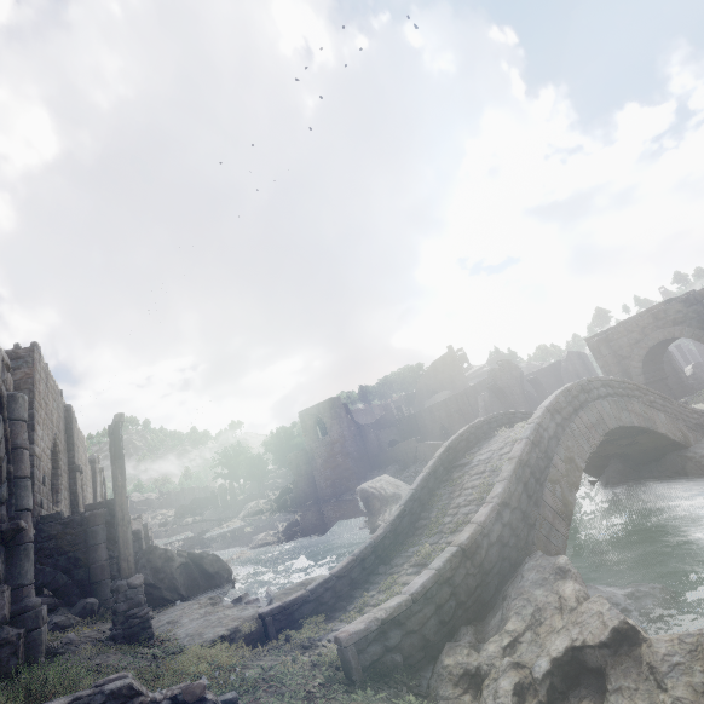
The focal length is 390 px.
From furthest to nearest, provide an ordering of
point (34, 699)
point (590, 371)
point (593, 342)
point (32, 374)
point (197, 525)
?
point (197, 525), point (590, 371), point (593, 342), point (32, 374), point (34, 699)

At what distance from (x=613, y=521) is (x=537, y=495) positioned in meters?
8.11

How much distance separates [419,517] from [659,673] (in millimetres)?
7894

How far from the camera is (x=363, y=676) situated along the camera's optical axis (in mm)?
5669

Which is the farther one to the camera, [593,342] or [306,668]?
[593,342]

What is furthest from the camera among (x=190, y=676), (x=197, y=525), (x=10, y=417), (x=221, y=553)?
(x=197, y=525)

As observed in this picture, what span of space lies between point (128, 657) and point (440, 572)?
5920mm

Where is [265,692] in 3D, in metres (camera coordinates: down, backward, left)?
(4.51, -5.17, 1.15)

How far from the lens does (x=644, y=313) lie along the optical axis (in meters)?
22.9

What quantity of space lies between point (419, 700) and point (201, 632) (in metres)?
6.41

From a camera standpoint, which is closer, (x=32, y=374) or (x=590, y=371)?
(x=32, y=374)

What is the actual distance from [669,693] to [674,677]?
0.68ft

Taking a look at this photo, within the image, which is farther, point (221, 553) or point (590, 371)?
point (590, 371)

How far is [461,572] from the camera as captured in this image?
7.22 m

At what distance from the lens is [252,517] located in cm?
5346

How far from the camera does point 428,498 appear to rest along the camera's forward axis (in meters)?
12.1

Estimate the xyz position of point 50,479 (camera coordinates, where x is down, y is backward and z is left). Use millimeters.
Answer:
(5165, -15435, 12188)

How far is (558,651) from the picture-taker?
15.7 ft

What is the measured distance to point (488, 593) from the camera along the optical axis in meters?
7.32

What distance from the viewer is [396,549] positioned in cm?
1057

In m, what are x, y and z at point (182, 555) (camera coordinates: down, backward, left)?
(8.55, -16.18, 7.12)

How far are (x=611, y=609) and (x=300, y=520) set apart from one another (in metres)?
42.8

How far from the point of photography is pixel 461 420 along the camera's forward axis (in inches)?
1887
